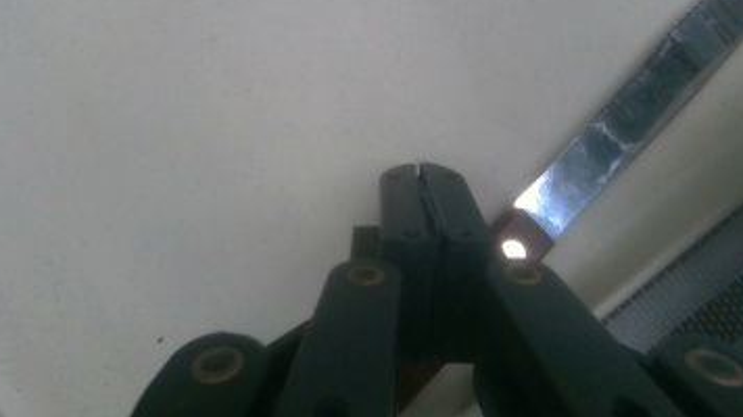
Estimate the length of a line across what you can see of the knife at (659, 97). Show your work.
Actual span: about 1.5 cm
Edge pixels: (635, 75), (675, 111)
Span in the image = sqrt((675 - 635)^2 + (111 - 75)^2) = 54 px
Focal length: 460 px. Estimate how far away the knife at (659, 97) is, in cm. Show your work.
Depth = focal length * actual span / span in the image = 460 * 1.5 / 54 = 12.8 cm
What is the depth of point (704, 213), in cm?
11.8
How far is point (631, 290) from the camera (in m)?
0.11
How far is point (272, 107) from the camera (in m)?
0.12
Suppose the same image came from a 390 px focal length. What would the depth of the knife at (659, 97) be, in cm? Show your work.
Depth = focal length * actual span / span in the image = 390 * 1.5 / 54 = 10.8 cm
